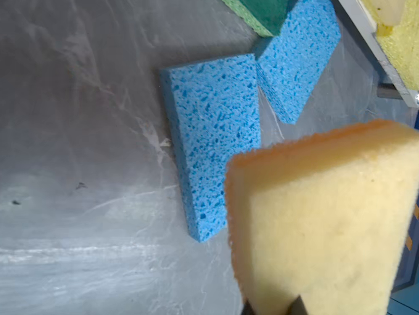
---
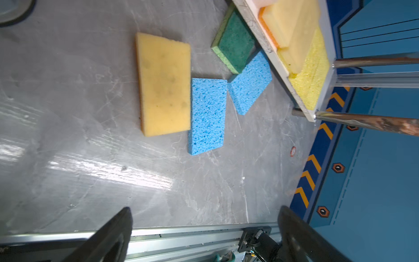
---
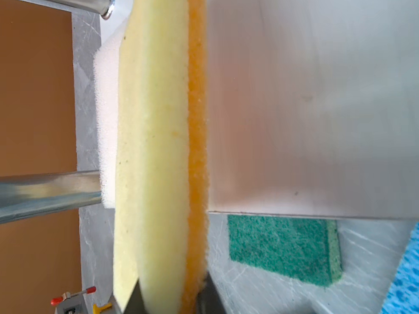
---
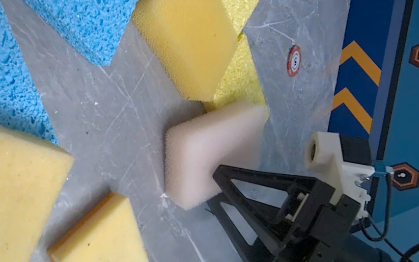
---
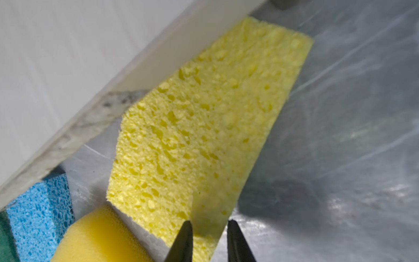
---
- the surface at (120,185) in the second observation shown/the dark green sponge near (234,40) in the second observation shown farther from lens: The dark green sponge near (234,40) in the second observation shown.
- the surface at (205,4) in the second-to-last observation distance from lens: 30 cm.
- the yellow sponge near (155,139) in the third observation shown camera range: 8 cm.
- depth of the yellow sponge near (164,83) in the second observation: 20 cm.
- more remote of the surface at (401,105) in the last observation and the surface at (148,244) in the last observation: The surface at (148,244) in the last observation.
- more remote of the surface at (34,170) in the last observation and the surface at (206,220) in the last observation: The surface at (206,220) in the last observation.
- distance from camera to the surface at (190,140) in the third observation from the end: 8 cm.
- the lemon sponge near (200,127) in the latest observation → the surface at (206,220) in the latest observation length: 5 cm.
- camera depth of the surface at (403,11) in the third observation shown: 9 cm.
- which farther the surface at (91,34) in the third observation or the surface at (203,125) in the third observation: The surface at (91,34) in the third observation.
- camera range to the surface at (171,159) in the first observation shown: 21 cm.
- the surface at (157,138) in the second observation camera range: 23 cm.
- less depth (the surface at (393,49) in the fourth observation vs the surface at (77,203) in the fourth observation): The surface at (77,203) in the fourth observation.
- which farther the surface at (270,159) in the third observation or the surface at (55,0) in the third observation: The surface at (55,0) in the third observation.
